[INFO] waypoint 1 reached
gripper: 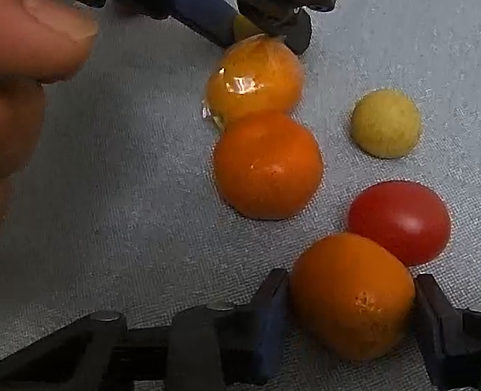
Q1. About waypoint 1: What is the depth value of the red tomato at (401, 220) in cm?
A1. About 15.9 centimeters.

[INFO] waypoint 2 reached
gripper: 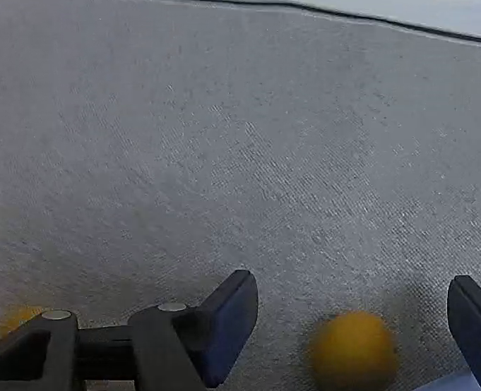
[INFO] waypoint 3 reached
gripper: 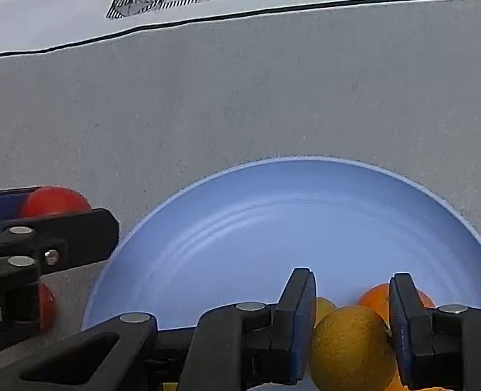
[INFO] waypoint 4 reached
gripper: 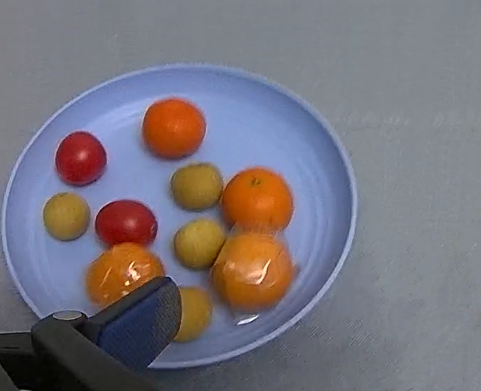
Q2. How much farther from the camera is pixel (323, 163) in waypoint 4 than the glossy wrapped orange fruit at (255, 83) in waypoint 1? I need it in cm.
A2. 10.9 centimeters.

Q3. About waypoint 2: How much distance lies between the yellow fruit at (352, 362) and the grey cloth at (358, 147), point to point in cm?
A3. About 9.5 centimeters.

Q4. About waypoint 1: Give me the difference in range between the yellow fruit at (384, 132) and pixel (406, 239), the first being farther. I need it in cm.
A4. About 3.0 centimeters.

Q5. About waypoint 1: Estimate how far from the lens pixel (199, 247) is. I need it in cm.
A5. About 18.5 centimeters.

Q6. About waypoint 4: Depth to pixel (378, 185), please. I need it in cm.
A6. About 31.0 centimeters.

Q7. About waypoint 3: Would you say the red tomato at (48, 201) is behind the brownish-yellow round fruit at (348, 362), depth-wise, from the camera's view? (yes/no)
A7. Yes.

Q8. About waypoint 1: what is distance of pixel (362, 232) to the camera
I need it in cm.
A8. About 16.4 centimeters.

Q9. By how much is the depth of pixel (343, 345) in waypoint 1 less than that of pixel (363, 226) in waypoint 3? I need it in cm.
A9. 14.0 centimeters.

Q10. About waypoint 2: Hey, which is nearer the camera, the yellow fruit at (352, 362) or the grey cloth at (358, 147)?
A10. The yellow fruit.

